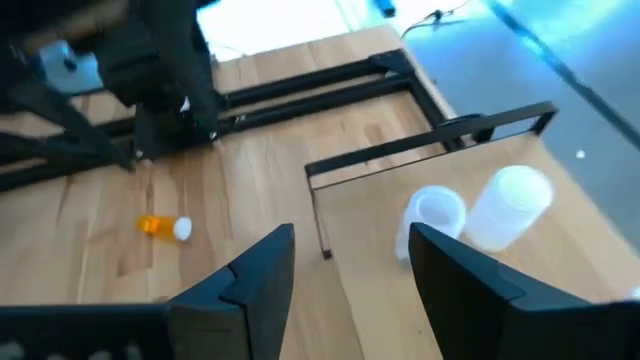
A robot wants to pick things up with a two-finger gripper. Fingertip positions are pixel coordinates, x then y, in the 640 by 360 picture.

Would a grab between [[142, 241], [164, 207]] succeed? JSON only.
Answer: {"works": true}

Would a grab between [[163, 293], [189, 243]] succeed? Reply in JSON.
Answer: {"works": false, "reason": "misses"}

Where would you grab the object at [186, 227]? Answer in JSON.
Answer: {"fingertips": [[168, 251], [190, 207]]}

